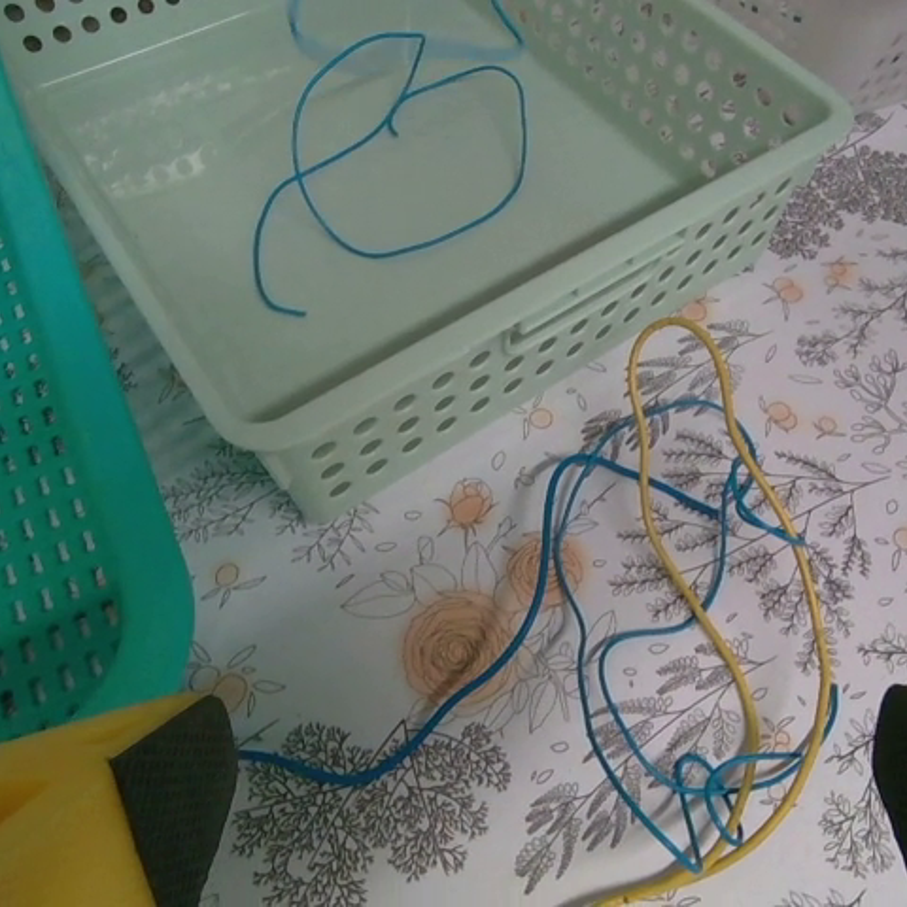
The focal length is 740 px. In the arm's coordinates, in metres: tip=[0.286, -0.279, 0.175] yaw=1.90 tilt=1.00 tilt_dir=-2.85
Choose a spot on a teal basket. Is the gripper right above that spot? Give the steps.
Teal basket: pixel (61, 596)
Going straight down, the gripper lands at: (528, 829)
Offset right in the picture ≈ -0.164 m
Offset up in the picture ≈ 0.074 m
Picture right, in the arm's axes = (cos(yaw), sin(yaw)) = (cos(1.90), sin(1.90)) = (-0.323, 0.946)
Picture up, in the arm's axes = (-sin(yaw), cos(yaw)) = (-0.946, -0.323)
Move = offset right · picture right + offset up · picture up = -0.164 · (-0.323, 0.946) + 0.074 · (-0.946, -0.323) = (-0.017, -0.179) m
Target = tip + move = (0.286, -0.279) + (-0.017, -0.179) = (0.269, -0.458) m
Length of the move = √((-0.017)² + (-0.179)²) = 0.180 m
Lined up (within 0.02 m)? 0.180 ≥ 0.02, so no
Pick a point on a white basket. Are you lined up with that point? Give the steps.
White basket: pixel (883, 51)
Going straight down, the gripper lands at: (528, 829)
Offset right in the picture ≈ 0.164 m
Offset up in the picture ≈ 0.313 m
Picture right, in the arm's axes = (cos(yaw), sin(yaw)) = (cos(1.90), sin(1.90)) = (-0.323, 0.946)
Picture up, in the arm's axes = (-sin(yaw), cos(yaw)) = (-0.946, -0.323)
Move = offset right · picture right + offset up · picture up = 0.164 · (-0.323, 0.946) + 0.313 · (-0.946, -0.323) = (-0.349, 0.054) m
Target = tip + move = (0.286, -0.279) + (-0.349, 0.054) = (-0.063, -0.225) m
Length of the move = √((-0.349)² + 0.054²) = 0.353 m
Lined up (within 0.02 m)? 0.353 ≥ 0.02, so no
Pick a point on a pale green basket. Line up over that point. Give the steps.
Pale green basket: pixel (677, 131)
Going straight down, the gripper lands at: (528, 829)
Offset right in the picture ≈ 0.071 m
Offset up in the picture ≈ 0.293 m
Picture right, in the arm's axes = (cos(yaw), sin(yaw)) = (cos(1.90), sin(1.90)) = (-0.323, 0.946)
Picture up, in the arm's axes = (-sin(yaw), cos(yaw)) = (-0.946, -0.323)
Move = offset right · picture right + offset up · picture up = 0.071 · (-0.323, 0.946) + 0.293 · (-0.946, -0.323) = (-0.300, -0.027) m
Target = tip + move = (0.286, -0.279) + (-0.300, -0.027) = (-0.014, -0.306) m
Length of the move = √((-0.300)² + (-0.027)²) = 0.301 m
Lined up before moving (within 0.02 m)? 0.301 ≥ 0.02, so no
